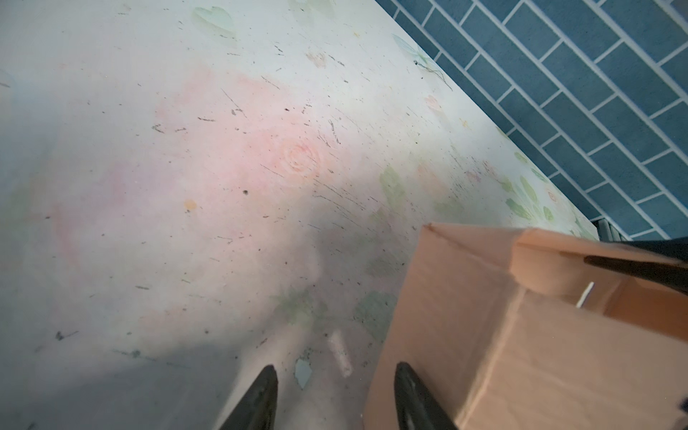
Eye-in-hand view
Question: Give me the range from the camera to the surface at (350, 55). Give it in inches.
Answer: It's 12.5 inches away.

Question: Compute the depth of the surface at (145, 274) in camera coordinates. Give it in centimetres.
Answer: It's roughly 11.6 centimetres from the lens.

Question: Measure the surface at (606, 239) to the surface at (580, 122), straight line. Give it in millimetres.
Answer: 217 millimetres

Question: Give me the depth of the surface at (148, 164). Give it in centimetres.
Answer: Looks like 14.0 centimetres.

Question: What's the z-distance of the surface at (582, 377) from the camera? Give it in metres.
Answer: That's 0.064 metres.

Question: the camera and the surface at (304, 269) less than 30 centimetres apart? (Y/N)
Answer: Y.

